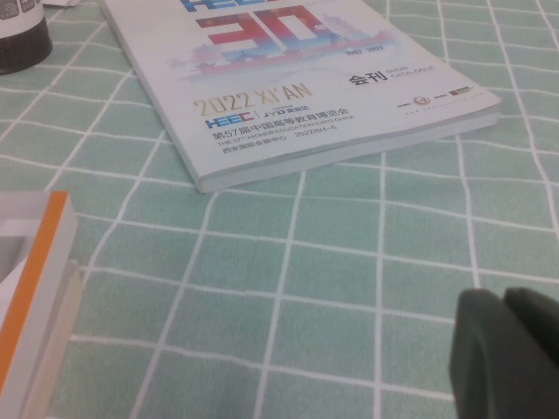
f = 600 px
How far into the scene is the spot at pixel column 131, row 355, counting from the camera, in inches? The depth is 10.1 inches.
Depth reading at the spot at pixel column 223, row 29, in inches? That's 19.3 inches.
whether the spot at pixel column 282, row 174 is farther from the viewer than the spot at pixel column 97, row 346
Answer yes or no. yes
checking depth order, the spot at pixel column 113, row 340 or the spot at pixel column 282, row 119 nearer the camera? I'd say the spot at pixel column 113, row 340.
